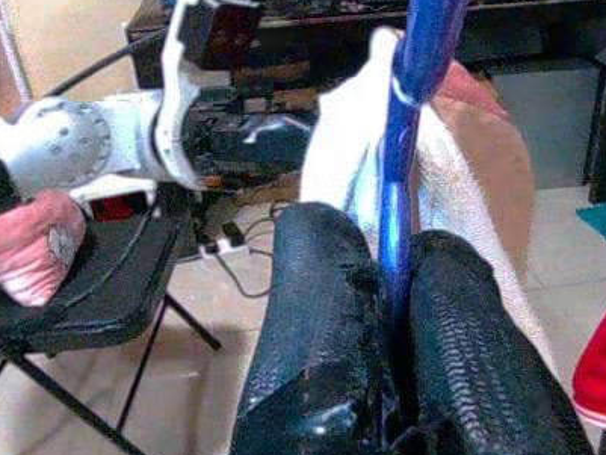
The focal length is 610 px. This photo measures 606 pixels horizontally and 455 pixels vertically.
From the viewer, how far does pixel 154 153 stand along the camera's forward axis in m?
0.377

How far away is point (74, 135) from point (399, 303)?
0.333 metres

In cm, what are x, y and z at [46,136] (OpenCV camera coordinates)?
(-15.1, -5.4, 36.0)

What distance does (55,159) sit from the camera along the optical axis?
0.366 m

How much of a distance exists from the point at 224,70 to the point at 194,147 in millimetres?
49

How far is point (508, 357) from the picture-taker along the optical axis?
0.064m

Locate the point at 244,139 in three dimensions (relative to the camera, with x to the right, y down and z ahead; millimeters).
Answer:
(-34, -49, 337)

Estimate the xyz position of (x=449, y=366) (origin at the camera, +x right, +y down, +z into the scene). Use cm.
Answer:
(1.5, 1.4, 6.3)

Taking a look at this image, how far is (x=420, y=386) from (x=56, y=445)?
1.393m

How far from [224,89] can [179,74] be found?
0.029 m

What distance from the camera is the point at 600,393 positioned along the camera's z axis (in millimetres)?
494

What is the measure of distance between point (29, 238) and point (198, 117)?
754 mm

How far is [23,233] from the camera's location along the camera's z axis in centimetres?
99.4

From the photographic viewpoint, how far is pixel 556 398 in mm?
63

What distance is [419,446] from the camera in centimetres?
6.1

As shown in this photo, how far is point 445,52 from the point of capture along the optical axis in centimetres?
7.6

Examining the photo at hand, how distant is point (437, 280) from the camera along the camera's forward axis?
7.4cm
